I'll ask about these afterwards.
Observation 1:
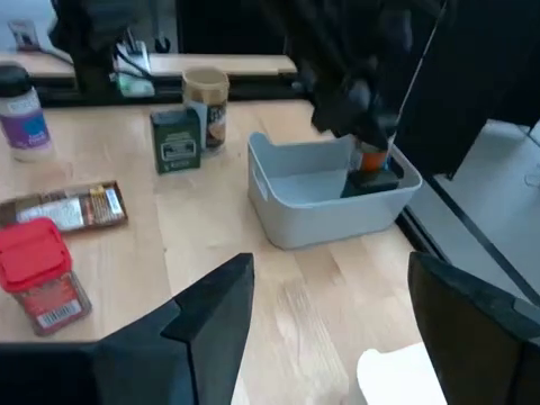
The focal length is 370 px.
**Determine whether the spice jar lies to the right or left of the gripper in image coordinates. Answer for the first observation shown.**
Left

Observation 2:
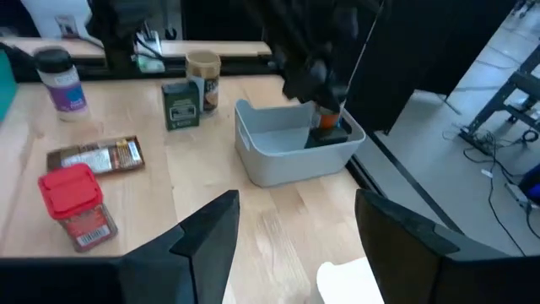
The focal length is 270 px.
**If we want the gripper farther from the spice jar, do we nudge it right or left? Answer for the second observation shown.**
Right

